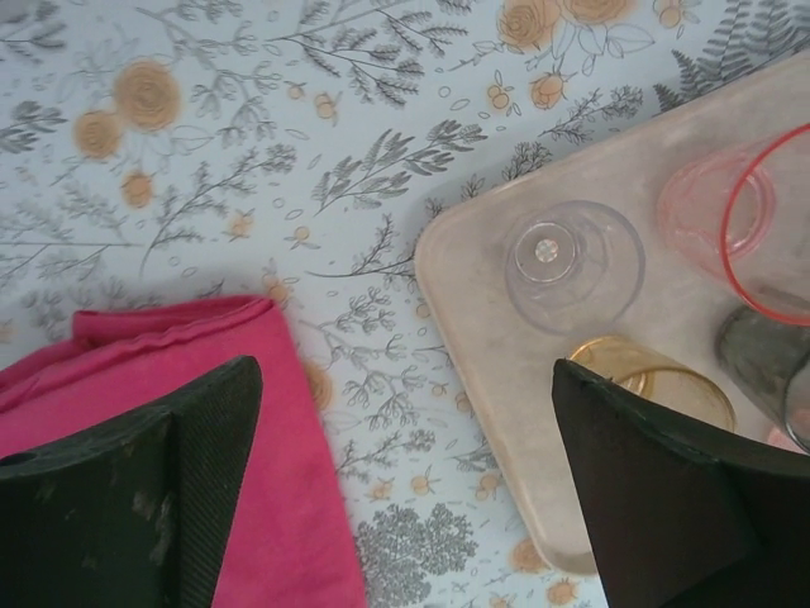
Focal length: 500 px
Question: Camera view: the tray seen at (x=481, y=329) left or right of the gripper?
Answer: right

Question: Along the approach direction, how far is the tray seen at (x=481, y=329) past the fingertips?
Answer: about 10.7 cm

